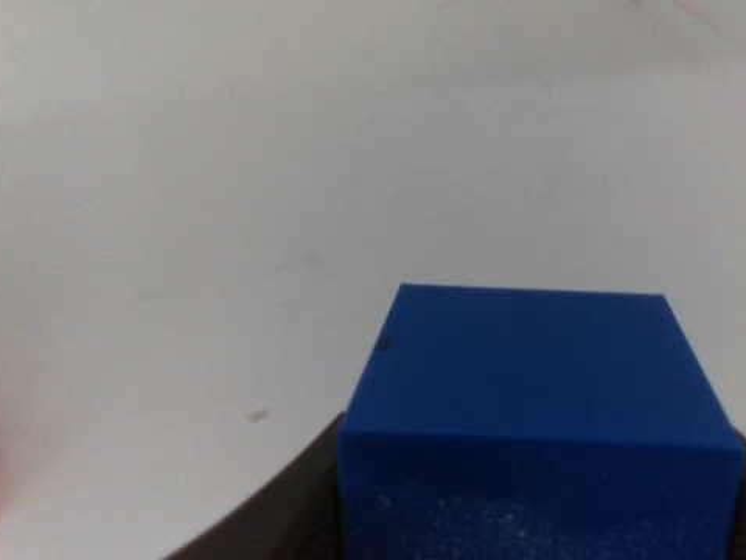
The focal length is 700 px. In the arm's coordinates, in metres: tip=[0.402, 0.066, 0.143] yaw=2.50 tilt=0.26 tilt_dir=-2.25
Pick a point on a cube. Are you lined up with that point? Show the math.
Cube: pixel (536, 419)
Spot straight below the gripper: (519, 473)
Offset right in the image ≈ 0.001 m
Offset up in the image ≈ 0.016 m
Image right, in the arm's axes = (cos(yaw), sin(yaw)) = (cos(2.50), sin(2.50)) = (-0.801, 0.598)
Image up, in the arm's axes = (-sin(yaw), cos(yaw)) = (-0.598, -0.801)
Move = offset right × image right + offset up × image up = 0.001 × (-0.801, 0.598) + 0.016 × (-0.598, -0.801) = (-0.010, -0.012) m
New position = tip + move = (0.402, 0.066) + (-0.010, -0.012) = (0.392, 0.054) m
Distance to move = √((-0.010)² + (-0.012)²) = 0.016 m
Lined up (within 0.02 m)? 0.016 < 0.02, so yes
